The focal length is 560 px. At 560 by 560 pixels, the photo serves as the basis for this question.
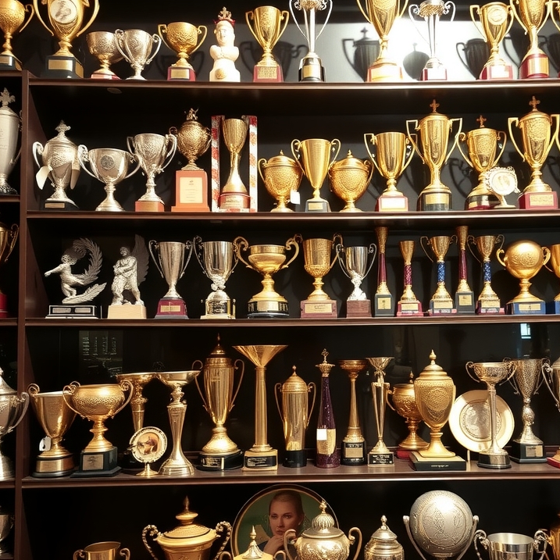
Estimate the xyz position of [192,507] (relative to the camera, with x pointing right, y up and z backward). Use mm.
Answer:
(-351, -917, -2240)

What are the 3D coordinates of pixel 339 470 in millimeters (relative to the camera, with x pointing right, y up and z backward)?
(218, -701, -2016)

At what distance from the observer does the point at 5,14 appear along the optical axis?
2.30 meters

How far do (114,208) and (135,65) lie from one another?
573 mm

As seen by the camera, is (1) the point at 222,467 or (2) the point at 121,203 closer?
(1) the point at 222,467

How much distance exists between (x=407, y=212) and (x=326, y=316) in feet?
1.59

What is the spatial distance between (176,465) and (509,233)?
1618mm

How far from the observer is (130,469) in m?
2.12

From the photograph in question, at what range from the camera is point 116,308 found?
213cm

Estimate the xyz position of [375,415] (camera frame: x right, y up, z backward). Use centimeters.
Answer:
(39, -55, -224)

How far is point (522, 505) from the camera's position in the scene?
7.11 ft

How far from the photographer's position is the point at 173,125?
2.45 m

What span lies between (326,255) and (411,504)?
1060 mm

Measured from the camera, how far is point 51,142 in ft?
7.23

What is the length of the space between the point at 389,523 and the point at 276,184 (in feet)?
4.70

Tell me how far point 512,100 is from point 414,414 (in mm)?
1326

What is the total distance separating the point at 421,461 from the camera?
1960 mm

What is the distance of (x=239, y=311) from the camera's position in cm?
234

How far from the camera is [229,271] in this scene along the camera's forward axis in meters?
2.18
